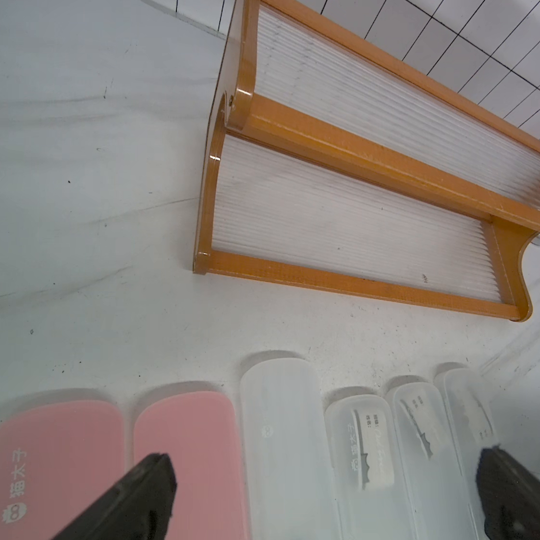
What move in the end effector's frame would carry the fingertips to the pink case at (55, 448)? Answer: 6.8 inches left / 4.0 inches down / 3.2 inches forward
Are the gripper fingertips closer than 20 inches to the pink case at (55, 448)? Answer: yes
